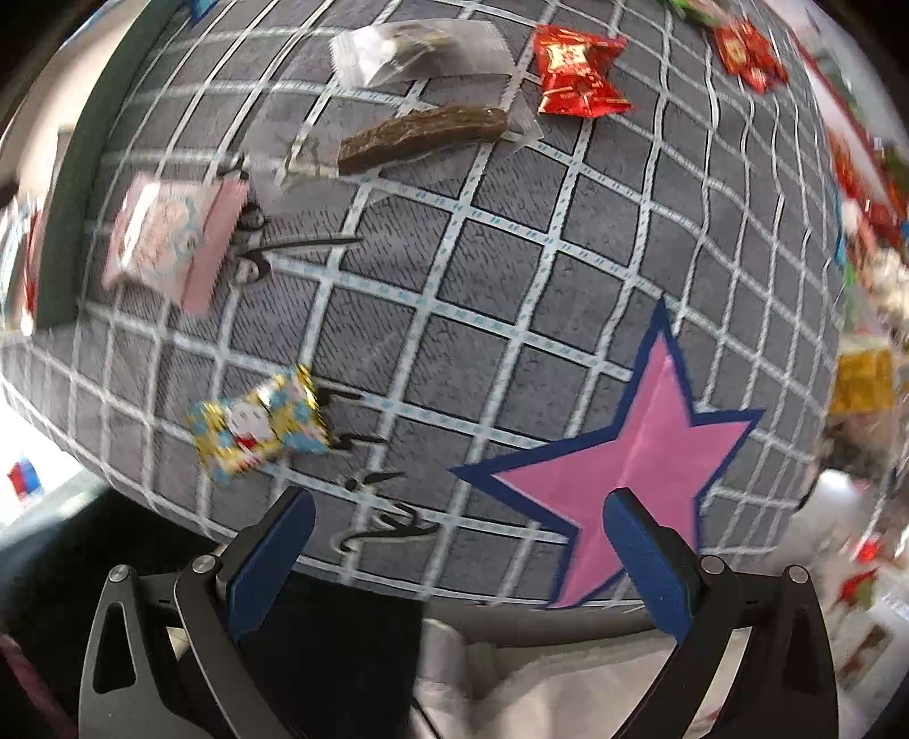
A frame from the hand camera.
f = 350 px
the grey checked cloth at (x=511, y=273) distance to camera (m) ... 0.14
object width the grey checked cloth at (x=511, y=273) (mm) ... 35
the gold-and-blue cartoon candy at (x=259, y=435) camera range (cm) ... 14
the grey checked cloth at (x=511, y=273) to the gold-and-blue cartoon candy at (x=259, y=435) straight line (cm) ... 13
